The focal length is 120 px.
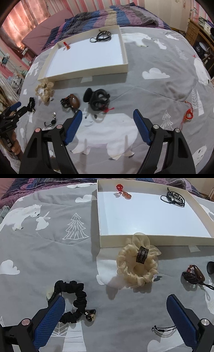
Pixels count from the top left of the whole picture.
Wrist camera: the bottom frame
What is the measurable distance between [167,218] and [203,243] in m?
0.116

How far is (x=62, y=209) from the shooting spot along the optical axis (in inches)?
11.25

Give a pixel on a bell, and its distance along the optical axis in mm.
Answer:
(90, 316), 162 mm

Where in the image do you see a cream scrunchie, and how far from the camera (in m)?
[137,266], 0.197 m

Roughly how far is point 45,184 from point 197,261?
127.8 centimetres

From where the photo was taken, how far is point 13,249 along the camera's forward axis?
22.2 centimetres

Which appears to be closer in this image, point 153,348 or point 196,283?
point 153,348

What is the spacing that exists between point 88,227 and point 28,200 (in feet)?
0.910

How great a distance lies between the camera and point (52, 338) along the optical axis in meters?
0.149

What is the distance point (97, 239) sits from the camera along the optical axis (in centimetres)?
23.7

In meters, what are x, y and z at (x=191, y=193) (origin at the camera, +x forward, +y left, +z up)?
(0.909, -0.865, 0.743)

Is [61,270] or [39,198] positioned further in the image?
[39,198]

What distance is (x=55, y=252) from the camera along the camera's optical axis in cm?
22.0

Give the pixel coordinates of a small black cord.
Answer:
[164, 328]

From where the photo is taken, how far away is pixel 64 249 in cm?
22.5

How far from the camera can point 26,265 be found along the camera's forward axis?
20.5 centimetres

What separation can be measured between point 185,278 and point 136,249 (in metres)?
0.109

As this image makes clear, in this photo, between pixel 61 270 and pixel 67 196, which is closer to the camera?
pixel 61 270

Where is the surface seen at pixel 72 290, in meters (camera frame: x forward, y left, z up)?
(0.177, 0.052, -0.038)

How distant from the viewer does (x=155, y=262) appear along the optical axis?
190 mm

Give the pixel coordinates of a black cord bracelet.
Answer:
(174, 197)

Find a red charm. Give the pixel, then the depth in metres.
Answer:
[123, 193], 0.315 metres

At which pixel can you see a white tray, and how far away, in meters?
(157,239), 0.212 meters
